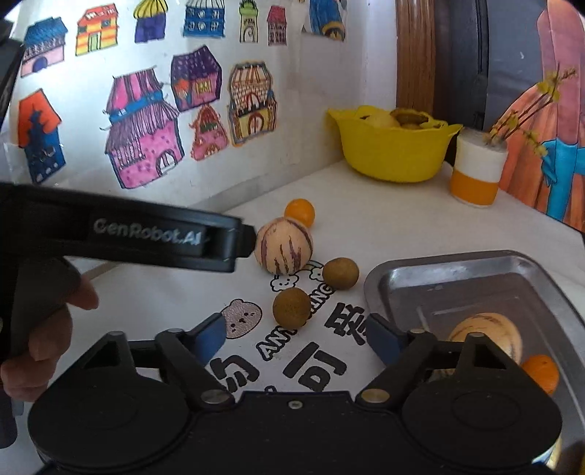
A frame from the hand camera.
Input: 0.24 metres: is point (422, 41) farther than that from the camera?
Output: yes
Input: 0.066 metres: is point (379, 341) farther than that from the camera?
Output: yes
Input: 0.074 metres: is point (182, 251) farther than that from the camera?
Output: yes
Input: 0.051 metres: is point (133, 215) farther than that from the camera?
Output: yes
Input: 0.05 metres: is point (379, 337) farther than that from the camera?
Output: yes
